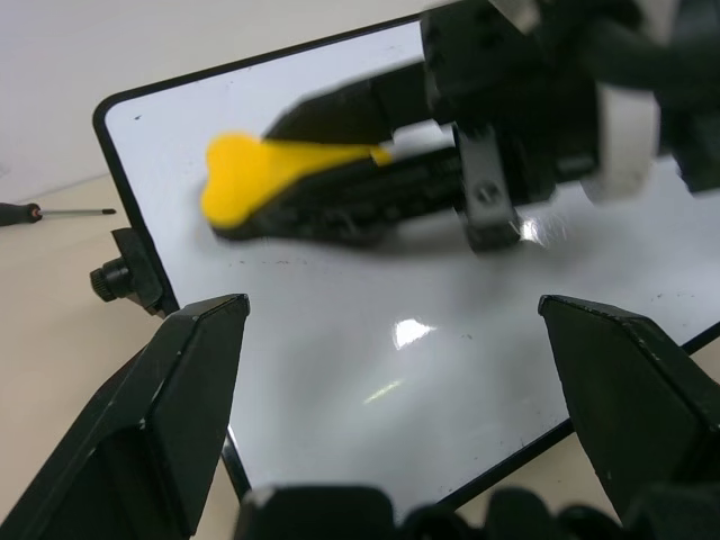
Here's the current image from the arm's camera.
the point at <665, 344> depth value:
72 mm
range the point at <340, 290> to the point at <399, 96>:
69 mm
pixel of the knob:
<114, 279>
